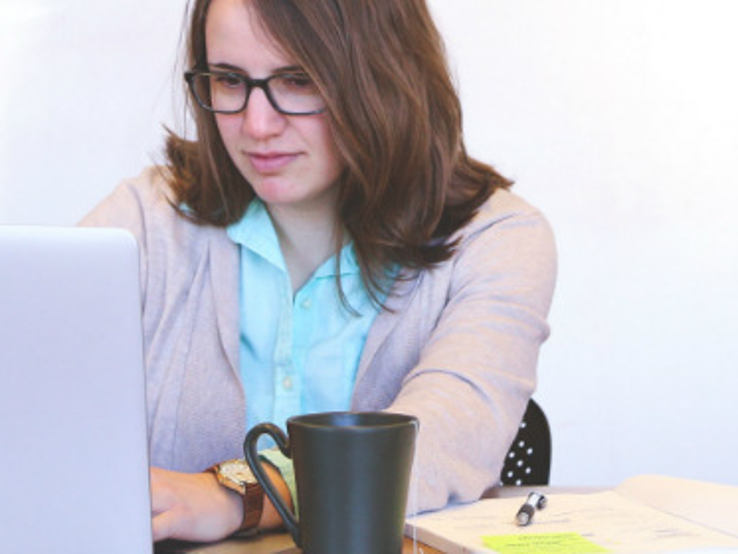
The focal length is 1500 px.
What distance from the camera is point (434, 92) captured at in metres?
1.53

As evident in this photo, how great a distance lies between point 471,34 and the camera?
90.4 inches

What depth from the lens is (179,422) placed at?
1461mm

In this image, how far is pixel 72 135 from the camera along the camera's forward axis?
7.74ft

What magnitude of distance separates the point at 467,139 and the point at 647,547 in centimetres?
145

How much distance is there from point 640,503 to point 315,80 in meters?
0.52

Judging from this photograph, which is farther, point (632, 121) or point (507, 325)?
point (632, 121)

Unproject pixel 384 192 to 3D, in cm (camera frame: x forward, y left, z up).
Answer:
(148, -2, 8)

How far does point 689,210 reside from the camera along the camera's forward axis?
90.7 inches

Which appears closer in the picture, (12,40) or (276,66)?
(276,66)

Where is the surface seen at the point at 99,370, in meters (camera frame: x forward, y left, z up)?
(0.82, 0.14, -0.05)

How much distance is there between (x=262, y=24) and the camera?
4.55 ft

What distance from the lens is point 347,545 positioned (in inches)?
35.2

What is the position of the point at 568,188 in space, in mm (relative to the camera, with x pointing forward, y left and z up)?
(2313, -311, 137)

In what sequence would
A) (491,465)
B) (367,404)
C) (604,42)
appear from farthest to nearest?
(604,42) > (367,404) > (491,465)

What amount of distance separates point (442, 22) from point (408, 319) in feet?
3.03

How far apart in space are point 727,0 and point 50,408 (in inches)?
66.6

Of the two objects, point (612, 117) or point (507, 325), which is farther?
point (612, 117)

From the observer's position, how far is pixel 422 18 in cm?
150

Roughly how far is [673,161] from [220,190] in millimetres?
999

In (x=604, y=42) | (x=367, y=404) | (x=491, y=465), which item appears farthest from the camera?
(x=604, y=42)

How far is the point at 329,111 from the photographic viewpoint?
1400 mm

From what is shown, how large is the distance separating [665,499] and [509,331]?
0.33 metres
